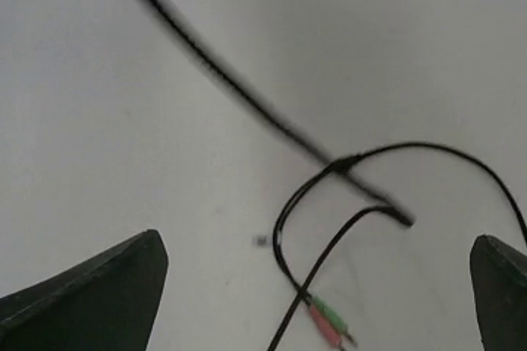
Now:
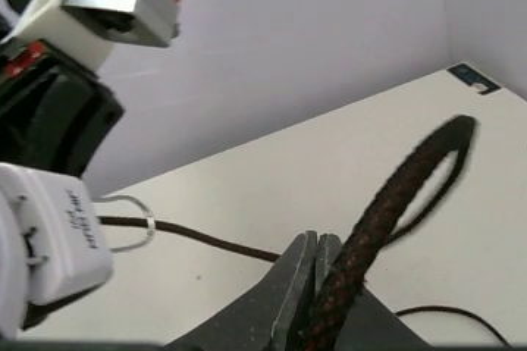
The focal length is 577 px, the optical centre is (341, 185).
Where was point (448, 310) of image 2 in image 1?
[463, 152]
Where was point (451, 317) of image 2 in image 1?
[464, 160]
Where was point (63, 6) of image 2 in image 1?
moved
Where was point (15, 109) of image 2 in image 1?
out of view
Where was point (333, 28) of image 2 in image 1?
out of view
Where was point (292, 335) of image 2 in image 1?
on the gripper
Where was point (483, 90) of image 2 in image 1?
out of view
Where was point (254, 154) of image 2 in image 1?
out of view
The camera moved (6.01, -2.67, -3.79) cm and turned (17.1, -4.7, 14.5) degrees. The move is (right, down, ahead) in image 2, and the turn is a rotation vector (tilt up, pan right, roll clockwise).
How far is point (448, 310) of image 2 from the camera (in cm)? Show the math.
Match in image 1: (463, 152)
Lens distortion: small
Corrected for the turn = (463, 152) rotated by (-17.1, 4.7, -14.5) degrees = (526, 289)
Parallax in x = 526 - 448 = 78 px
Pixels from centre = 526 - 341 = 185 px
Depth = (focal length * move right - pixels from centre * move ahead) / parallax = (577 * 6.01 - 185 * (-3.79)) / 78 = (3467.77 - (-701.15)) / 78 = 4168.92 / 78 = 53.4 cm
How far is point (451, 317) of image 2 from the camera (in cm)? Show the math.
Match in image 1: (464, 160)
Lens distortion: small
Corrected for the turn = (464, 160) rotated by (-17.1, 4.7, -14.5) degrees = (530, 297)
Parallax in x = 530 - 451 = 79 px
Pixels from centre = 530 - 341 = 189 px
Depth = (focal length * move right - pixels from centre * move ahead) / parallax = (577 * 6.01 - 189 * (-3.79)) / 79 = (3467.77 - (-716.31)) / 79 = 4184.08 / 79 = 53.0 cm
